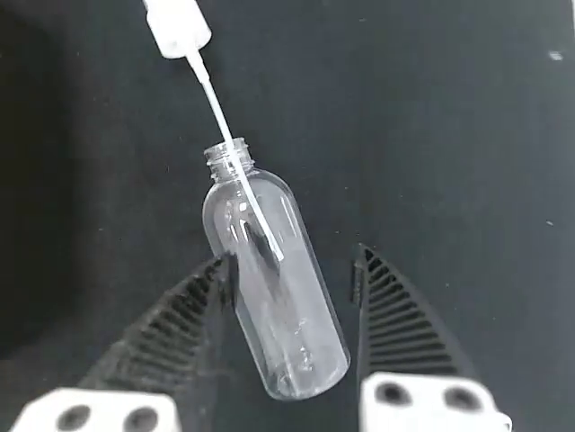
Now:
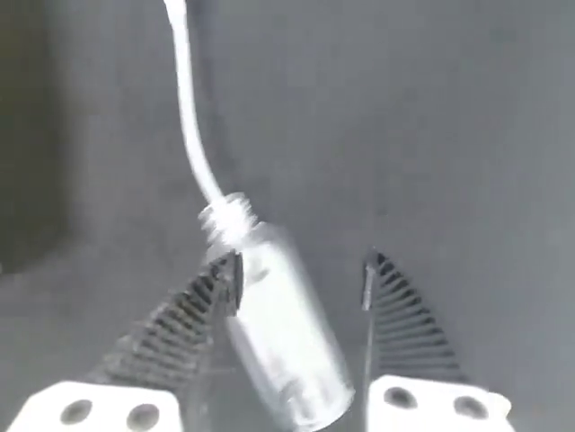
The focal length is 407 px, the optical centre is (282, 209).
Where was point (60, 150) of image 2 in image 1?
[74, 205]
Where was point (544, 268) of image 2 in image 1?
[513, 280]
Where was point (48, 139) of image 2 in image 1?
[62, 195]
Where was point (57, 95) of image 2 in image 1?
[72, 152]
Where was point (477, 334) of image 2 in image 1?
[474, 351]
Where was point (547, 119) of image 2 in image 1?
[484, 152]
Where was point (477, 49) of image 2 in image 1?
[422, 100]
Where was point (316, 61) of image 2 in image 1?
[302, 113]
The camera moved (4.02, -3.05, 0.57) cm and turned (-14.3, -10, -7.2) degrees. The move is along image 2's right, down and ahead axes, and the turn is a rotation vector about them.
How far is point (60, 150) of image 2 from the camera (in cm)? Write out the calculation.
Match in image 1: (74, 205)
Lens distortion: small
With the camera's turn undone = (74, 205) rotated by (14.3, 10, 7.2) degrees = (159, 84)
Parallax in x = 159 - 60 = 99 px
Pixels from centre = 159 - 282 = -123 px
Depth = (focal length × move right - pixels from centre × move ahead) / parallax = (407 × 4.02 - (-123) × 0.57) / 99 = (1636.14 - (-70.11)) / 99 = 1706.25 / 99 = 17.2 cm
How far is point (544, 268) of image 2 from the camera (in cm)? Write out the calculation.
Match in image 1: (513, 280)
Lens distortion: small
With the camera's turn undone = (513, 280) rotated by (14.3, 10, 7.2) degrees = (606, 216)
Parallax in x = 606 - 544 = 62 px
Pixels from centre = 606 - 282 = 324 px
Depth = (focal length × move right - pixels from centre × move ahead) / parallax = (407 × 4.02 - 324 × 0.57) / 62 = (1636.14 - 184.68) / 62 = 1451.46 / 62 = 23.4 cm
